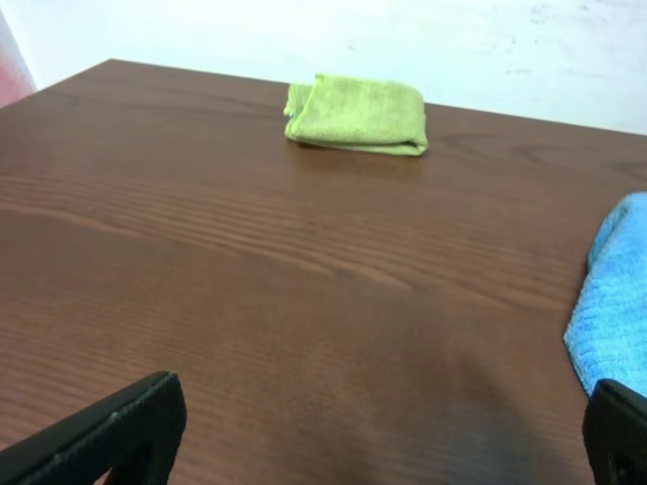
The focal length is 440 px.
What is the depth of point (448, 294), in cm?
32.3
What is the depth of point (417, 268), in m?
0.341
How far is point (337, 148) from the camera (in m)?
0.479
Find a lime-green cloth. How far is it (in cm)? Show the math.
Pixel: (353, 113)
Edges: (286, 106), (424, 121)
Size in pixels = √((424 - 286)² + (121 - 106)²) = 139 px
Real size ≈ 15.7 cm
Depth = focal length · real size / size in pixels = 440 · 15.7 / 139 = 49.7 cm
